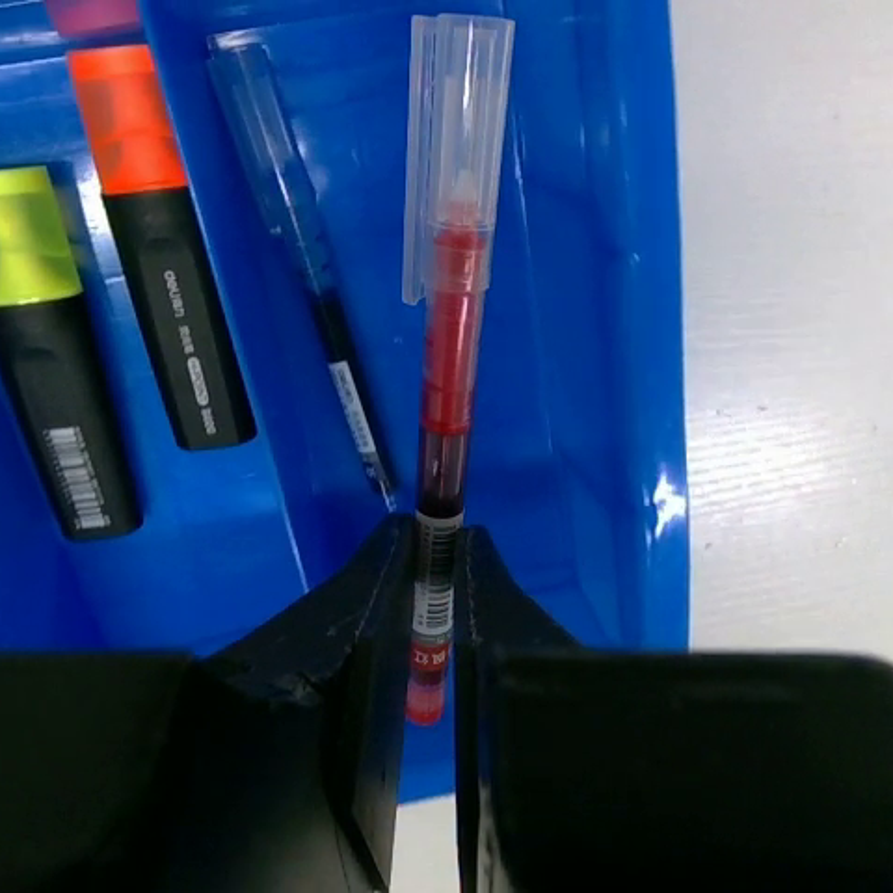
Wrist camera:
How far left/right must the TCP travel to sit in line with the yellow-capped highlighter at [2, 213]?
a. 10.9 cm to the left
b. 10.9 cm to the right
a. 10.9 cm to the left
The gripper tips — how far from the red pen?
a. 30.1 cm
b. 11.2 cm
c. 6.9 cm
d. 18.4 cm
c. 6.9 cm
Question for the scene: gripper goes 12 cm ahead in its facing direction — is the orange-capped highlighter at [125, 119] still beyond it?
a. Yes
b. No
b. No
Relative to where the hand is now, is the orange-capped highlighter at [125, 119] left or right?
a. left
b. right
a. left
